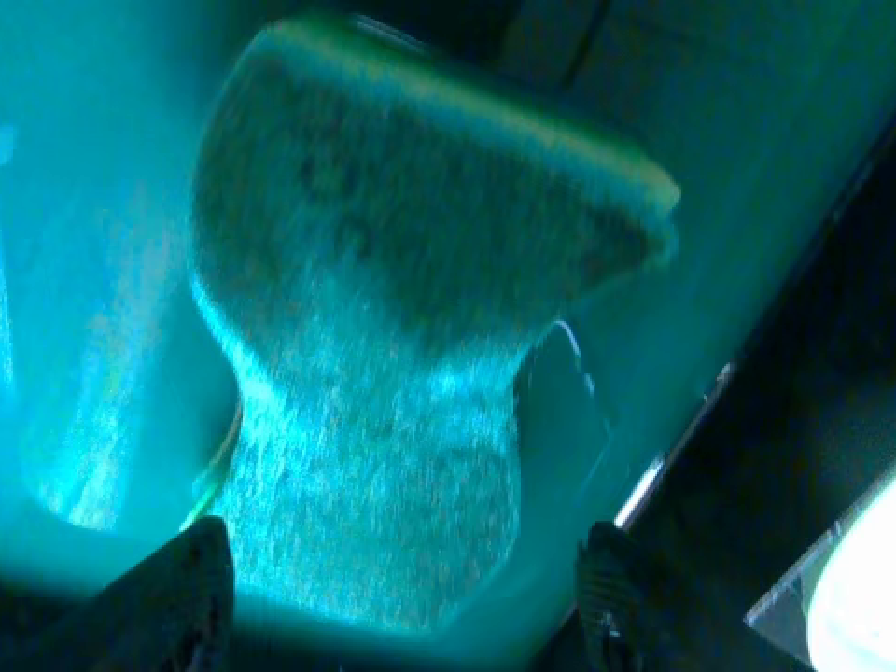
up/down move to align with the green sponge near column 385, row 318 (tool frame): 3 cm up.
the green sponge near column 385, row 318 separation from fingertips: 4 cm.
